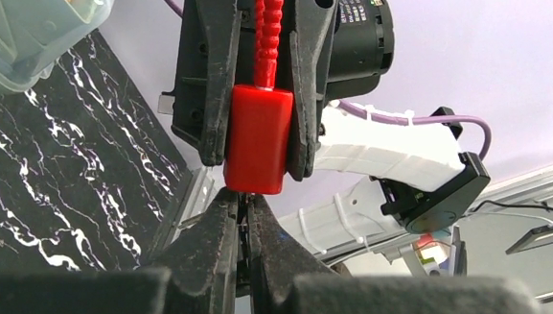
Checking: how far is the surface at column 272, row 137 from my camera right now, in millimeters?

Around 119 millimeters

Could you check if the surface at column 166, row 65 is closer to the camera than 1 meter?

Yes

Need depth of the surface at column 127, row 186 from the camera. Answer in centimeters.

Around 60.1 centimeters

